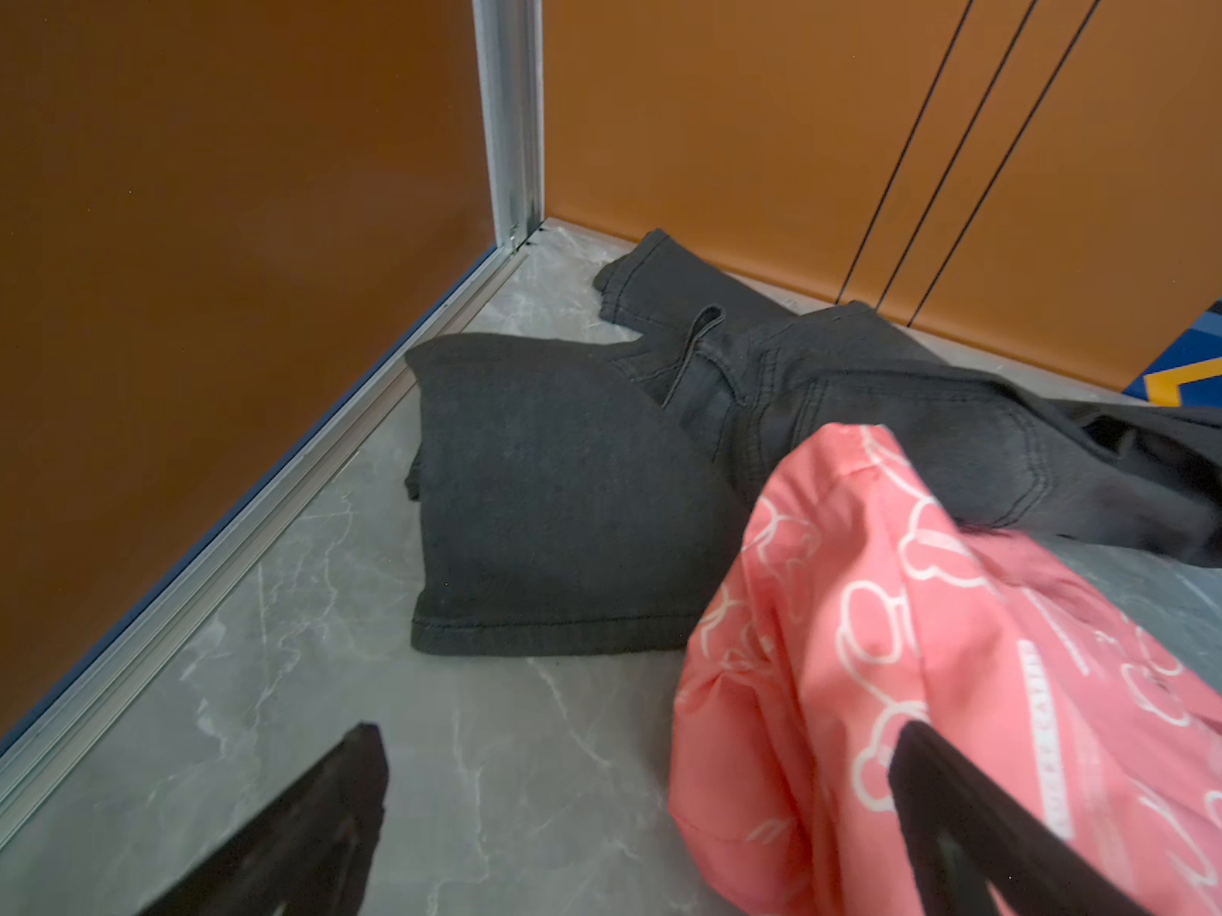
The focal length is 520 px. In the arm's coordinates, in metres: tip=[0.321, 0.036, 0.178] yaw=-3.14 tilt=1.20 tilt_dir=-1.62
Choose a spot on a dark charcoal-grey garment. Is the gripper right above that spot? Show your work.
Dark charcoal-grey garment: at (597, 459)
Going straight down, the gripper lands at: (588, 865)
Offset right in the image ≈ -0.010 m
Offset up in the image ≈ 0.151 m
Image right, in the arm's axes = (cos(yaw), sin(yaw)) = (cos(-3.14), sin(-3.14)) = (-1.000, -0.002)
Image up, in the arm's axes = (-sin(yaw), cos(yaw)) = (0.002, -1.000)
Move = offset right · image right + offset up · image up = -0.010 · (-1.000, -0.002) + 0.151 · (0.002, -1.000) = (0.010, -0.151) m
New position = tip + move = (0.321, 0.036) + (0.010, -0.151) = (0.331, -0.115) m
Length of the move = √(0.010² + (-0.151)²) = 0.151 m
Lined up (within 0.02 m)? 0.151 ≥ 0.02, so no
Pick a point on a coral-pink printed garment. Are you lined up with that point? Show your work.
Coral-pink printed garment: at (881, 617)
Going straight down, the gripper lands at: (588, 865)
Offset right in the image ≈ 0.075 m
Offset up in the image ≈ 0.044 m
Image right, in the arm's axes = (cos(yaw), sin(yaw)) = (cos(-3.14), sin(-3.14)) = (-1.000, -0.002)
Image up, in the arm's axes = (-sin(yaw), cos(yaw)) = (0.002, -1.000)
Move = offset right · image right + offset up · image up = 0.075 · (-1.000, -0.002) + 0.044 · (0.002, -1.000) = (-0.075, -0.044) m
New position = tip + move = (0.321, 0.036) + (-0.075, -0.044) = (0.246, -0.008) m
Length of the move = √((-0.075)² + (-0.044)²) = 0.087 m
Lined up (within 0.02 m)? 0.087 ≥ 0.02, so no
